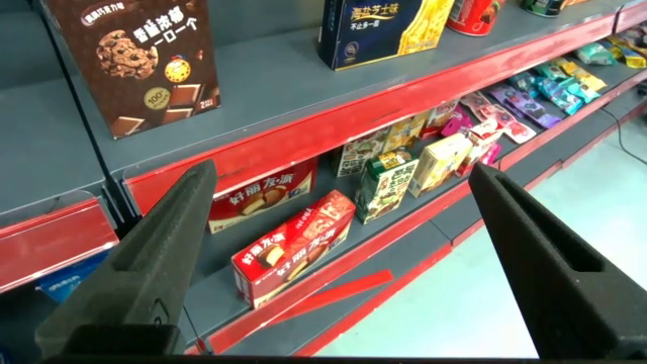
Is the spot at (281, 180) set back farther from the camera than the spot at (124, 324)? -> yes
When you look at this picture and think about how far things are from the camera, which would you say is nearer, the spot at (588, 341) or the spot at (103, 132)? -> the spot at (588, 341)
Camera distance of the spot at (79, 232)? -> 9.4 inches
Which is further into the scene, the spot at (169, 213) or the spot at (87, 53)? -> the spot at (87, 53)
